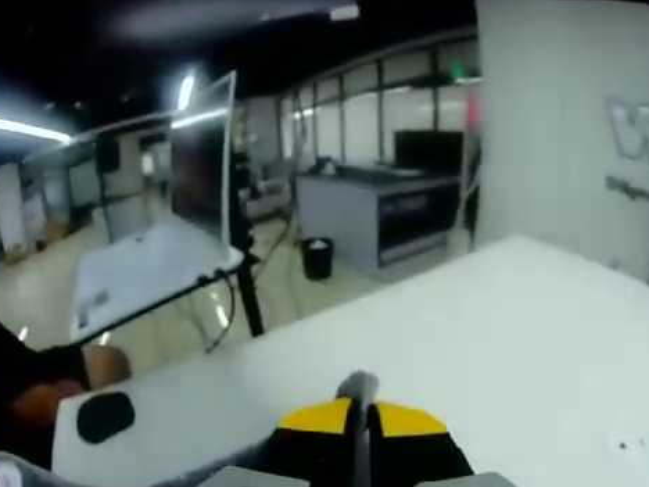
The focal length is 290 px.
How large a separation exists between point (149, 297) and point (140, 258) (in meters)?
0.149

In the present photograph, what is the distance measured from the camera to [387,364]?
0.354 m

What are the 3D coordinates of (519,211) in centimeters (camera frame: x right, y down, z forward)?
(170.5, -31.1, 217.0)

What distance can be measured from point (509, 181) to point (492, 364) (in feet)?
8.053

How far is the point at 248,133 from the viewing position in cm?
437.9

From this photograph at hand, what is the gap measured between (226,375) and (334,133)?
4.703 meters

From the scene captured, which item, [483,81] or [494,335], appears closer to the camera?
[494,335]

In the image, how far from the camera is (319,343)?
410mm

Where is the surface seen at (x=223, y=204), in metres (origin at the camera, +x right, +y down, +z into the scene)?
(-0.139, -0.055, 0.387)

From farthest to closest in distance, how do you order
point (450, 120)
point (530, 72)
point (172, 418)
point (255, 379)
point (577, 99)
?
point (450, 120), point (530, 72), point (577, 99), point (255, 379), point (172, 418)

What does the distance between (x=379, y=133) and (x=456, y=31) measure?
188.1 cm

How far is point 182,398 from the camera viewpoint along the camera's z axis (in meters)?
0.304

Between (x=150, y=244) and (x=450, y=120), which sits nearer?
(x=150, y=244)

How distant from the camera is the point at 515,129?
2.022m

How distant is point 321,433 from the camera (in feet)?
0.263

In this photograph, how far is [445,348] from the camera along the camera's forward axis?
369 millimetres

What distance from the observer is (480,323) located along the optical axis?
0.411 meters

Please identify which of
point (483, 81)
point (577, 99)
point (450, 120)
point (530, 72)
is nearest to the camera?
point (577, 99)

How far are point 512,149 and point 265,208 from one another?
3.053m

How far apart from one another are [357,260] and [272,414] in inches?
82.44

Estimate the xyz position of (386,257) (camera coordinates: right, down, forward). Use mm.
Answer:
(473, 105, 2216)

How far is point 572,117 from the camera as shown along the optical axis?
1.527 meters

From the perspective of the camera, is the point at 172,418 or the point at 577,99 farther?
the point at 577,99
